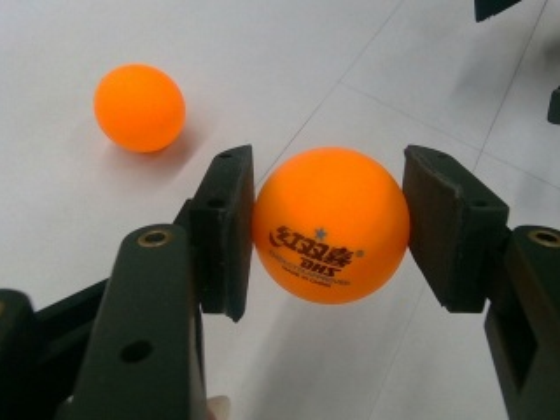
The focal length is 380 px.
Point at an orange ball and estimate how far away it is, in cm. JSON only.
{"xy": [331, 217], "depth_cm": 9.7}
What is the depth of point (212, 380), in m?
0.142
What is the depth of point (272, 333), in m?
0.153
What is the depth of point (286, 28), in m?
0.252
